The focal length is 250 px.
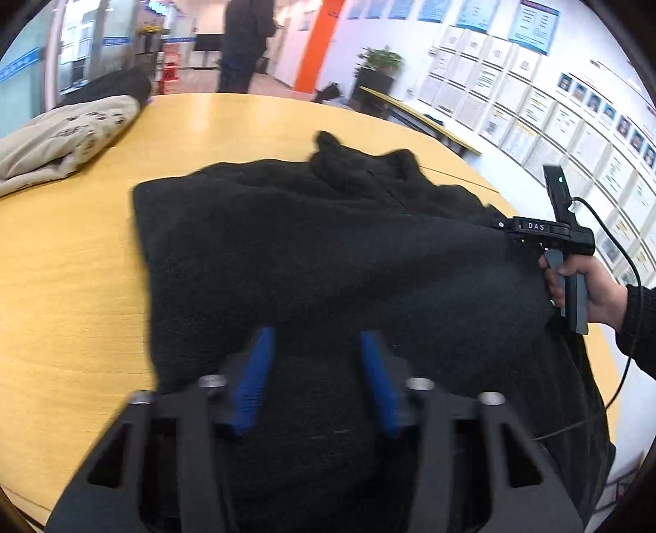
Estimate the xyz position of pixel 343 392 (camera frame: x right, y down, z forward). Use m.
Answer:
(0.012, 0.056, 0.107)

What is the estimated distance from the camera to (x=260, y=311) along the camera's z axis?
0.12 meters

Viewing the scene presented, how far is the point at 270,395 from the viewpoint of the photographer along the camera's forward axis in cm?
9.8

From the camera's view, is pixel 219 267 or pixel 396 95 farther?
pixel 396 95

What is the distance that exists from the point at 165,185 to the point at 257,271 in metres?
0.10

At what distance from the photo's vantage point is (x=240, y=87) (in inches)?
55.09

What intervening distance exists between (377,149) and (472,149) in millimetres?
1550

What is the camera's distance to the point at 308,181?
221 mm

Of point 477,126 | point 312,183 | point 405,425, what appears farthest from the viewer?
point 477,126

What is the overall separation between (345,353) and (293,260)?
0.196ft

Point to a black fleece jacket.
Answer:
[328, 254]

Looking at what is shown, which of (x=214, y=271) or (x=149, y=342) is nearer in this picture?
(x=149, y=342)

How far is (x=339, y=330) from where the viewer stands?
131 mm

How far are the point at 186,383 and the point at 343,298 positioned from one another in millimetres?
94

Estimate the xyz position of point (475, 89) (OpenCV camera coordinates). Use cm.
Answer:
(126.1, -145.9, 129.2)

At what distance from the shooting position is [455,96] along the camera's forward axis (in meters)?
1.48

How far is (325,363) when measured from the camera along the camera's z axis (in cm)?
11.7

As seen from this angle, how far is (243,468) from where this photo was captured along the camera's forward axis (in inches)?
2.83
